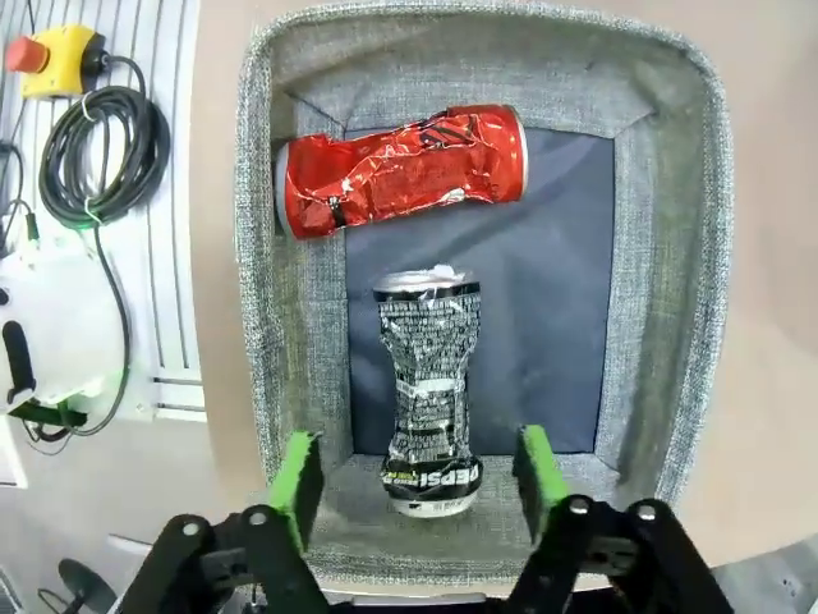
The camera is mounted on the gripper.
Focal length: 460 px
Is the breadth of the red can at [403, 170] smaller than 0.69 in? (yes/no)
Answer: no
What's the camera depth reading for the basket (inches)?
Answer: 9.7
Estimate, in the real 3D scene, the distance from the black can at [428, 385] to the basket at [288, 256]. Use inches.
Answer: 4.1
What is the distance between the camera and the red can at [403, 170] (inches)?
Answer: 8.5
